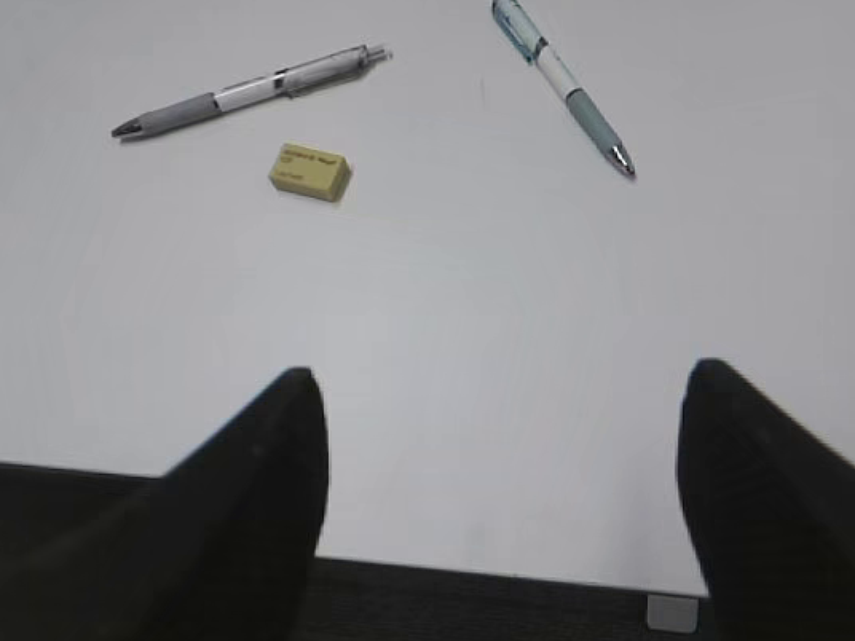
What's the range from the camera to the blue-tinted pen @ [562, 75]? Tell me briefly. The blue-tinted pen @ [562, 75] sits about 40.8 cm away.
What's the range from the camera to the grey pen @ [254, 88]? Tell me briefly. The grey pen @ [254, 88] sits about 40.8 cm away.
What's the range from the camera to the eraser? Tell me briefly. The eraser sits about 38.3 cm away.
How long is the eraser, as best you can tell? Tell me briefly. It measures roughly 3.7 cm.
